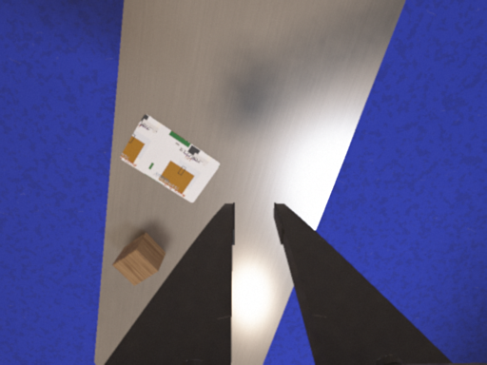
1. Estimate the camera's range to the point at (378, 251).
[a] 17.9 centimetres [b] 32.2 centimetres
b
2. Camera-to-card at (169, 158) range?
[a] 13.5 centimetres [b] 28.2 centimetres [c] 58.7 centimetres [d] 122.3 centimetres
b
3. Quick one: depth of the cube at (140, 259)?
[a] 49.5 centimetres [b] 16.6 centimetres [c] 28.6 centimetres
c
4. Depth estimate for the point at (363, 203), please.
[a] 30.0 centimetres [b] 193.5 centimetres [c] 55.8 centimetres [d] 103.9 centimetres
a
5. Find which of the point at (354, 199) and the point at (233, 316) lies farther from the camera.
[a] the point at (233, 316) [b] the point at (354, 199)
a
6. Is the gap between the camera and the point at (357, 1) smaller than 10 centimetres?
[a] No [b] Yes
a
